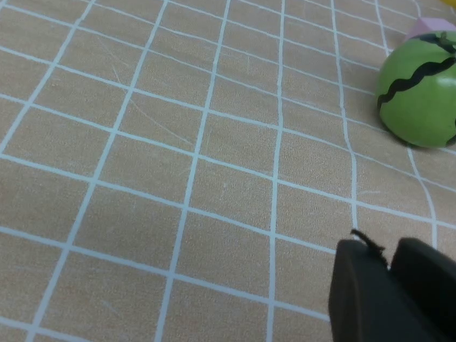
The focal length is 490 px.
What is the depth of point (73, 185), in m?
0.237
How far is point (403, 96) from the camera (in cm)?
30.8
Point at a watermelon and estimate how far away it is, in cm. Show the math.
Pixel: (440, 88)
Endpoints: (425, 33), (453, 143)
Span in pixels = √((453 − 425)² + (143 − 33)²) = 114 px
Physical span ≈ 7.2 cm
Distance from the camera = focal length × physical span ÷ span in pixels = 490 × 7.2 ÷ 114 = 30.9 cm
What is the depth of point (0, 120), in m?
0.251
